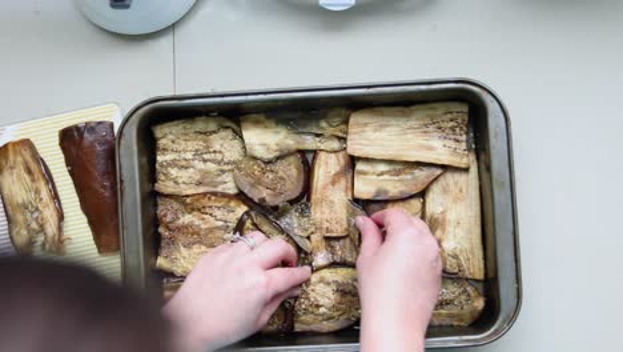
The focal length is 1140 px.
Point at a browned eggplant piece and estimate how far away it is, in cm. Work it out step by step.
Pixel: (95, 178)
Edges: (83, 123), (109, 252)
Apparent size = √((109 - 83)² + (252 - 123)²) = 132 px
Real size ≈ 13.0 cm
Depth = focal length × real size / apparent size = 1140 × 13.0 / 132 = 112.3 cm
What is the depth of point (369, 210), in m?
1.100
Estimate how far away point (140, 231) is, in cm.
107.3
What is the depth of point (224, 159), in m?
1.110
